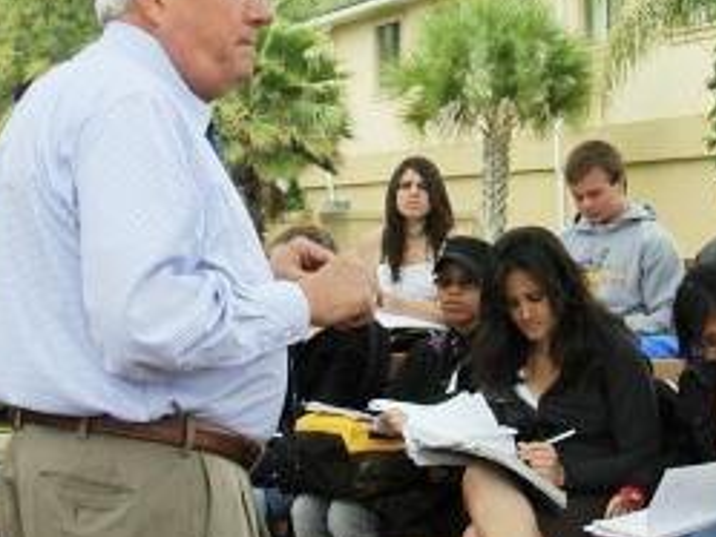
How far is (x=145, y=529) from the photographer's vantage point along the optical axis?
9.43ft

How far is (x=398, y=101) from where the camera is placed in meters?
34.0

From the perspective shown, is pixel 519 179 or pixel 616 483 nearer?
pixel 616 483

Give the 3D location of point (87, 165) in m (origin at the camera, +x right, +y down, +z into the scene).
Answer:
(-0.38, -0.15, 2.78)

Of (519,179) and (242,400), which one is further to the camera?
(519,179)

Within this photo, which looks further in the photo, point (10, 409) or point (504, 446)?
point (504, 446)

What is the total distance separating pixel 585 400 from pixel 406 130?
29365 mm

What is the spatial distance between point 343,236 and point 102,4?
33.6 metres

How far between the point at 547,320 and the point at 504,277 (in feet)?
0.56

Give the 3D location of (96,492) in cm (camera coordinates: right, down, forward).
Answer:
(-39, 33, 289)

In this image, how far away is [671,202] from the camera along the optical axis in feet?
82.8

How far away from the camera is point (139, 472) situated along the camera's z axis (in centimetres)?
288

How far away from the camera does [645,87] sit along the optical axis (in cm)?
2638

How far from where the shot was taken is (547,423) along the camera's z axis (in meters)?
5.44

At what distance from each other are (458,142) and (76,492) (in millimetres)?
29107

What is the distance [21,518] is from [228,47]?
79 centimetres

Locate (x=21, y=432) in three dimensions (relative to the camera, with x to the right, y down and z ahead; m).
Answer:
(-0.51, 0.25, 2.98)

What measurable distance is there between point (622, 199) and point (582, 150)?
0.78ft

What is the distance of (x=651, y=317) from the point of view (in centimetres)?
690

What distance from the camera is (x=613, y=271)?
22.9 feet

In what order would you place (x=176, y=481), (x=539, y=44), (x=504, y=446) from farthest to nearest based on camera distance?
(x=539, y=44) → (x=504, y=446) → (x=176, y=481)

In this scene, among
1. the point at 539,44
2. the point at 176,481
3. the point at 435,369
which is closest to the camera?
the point at 176,481

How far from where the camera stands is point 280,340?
284cm
